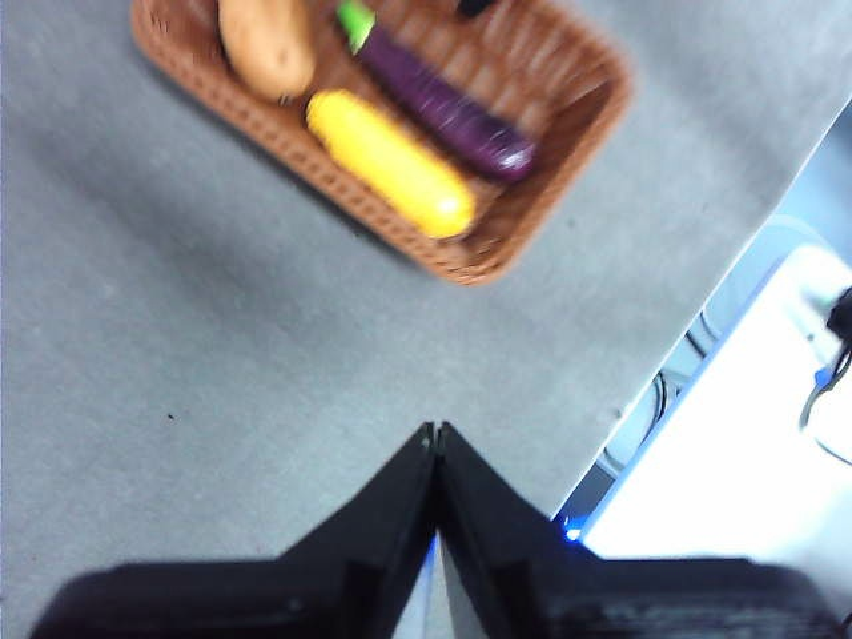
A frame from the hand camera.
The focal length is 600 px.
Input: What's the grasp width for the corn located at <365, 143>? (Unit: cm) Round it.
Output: 5
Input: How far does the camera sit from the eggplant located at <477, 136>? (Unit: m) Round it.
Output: 0.47
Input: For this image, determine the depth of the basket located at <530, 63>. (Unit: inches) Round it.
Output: 19
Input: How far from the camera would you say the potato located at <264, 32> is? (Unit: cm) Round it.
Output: 44
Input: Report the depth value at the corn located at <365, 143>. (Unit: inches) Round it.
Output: 17
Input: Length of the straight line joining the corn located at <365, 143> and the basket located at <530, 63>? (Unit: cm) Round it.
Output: 16
